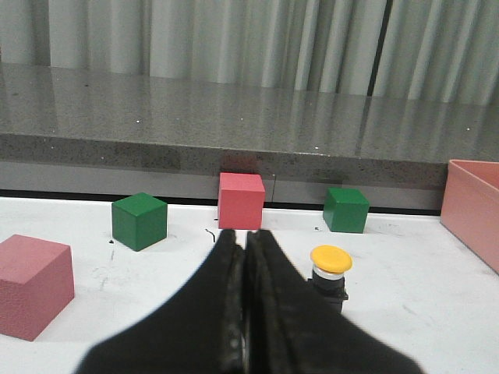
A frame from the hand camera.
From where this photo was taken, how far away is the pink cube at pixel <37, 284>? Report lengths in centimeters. I'd say 32.0 cm.
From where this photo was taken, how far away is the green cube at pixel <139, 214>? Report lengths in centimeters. I'd say 44.7 cm.
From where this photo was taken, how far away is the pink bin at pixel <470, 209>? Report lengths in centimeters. I'd say 53.7 cm.
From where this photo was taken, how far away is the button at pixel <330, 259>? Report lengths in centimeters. I'd say 35.2 cm.
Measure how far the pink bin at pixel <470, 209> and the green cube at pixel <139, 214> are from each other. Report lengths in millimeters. Looks like 445 mm.
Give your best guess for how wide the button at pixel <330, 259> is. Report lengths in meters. Best guess: 0.037 m.
